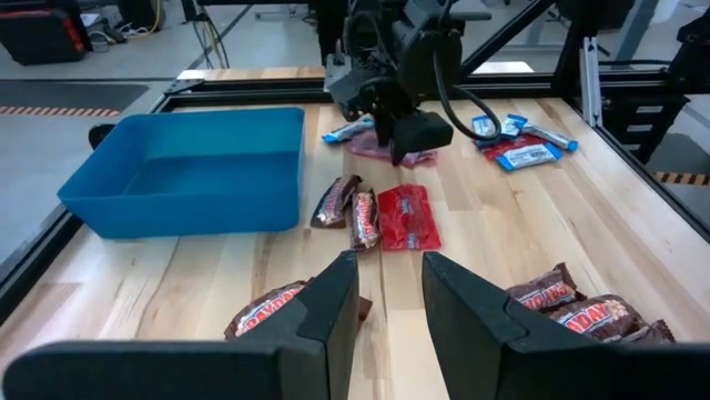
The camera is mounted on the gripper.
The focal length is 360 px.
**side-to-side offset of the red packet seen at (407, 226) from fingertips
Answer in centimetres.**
4.5 right

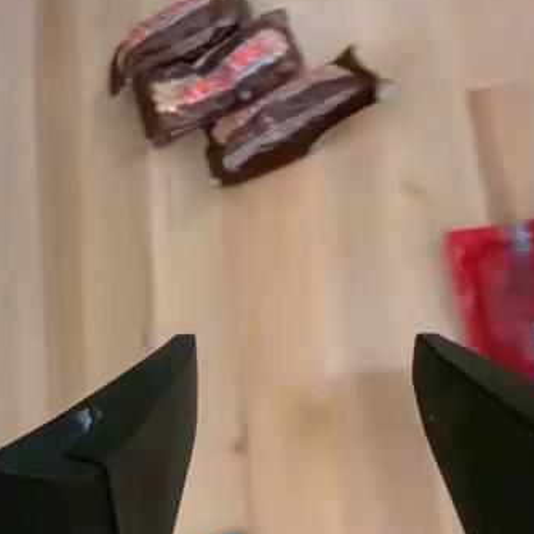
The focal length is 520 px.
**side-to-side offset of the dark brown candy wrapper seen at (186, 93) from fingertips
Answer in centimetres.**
5.7 left

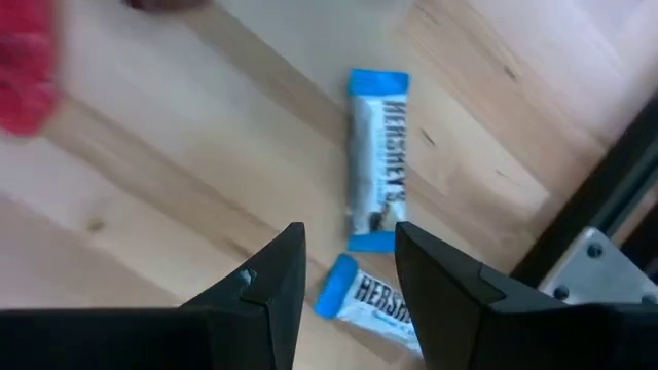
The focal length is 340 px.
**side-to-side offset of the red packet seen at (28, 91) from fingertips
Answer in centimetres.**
14.3 left

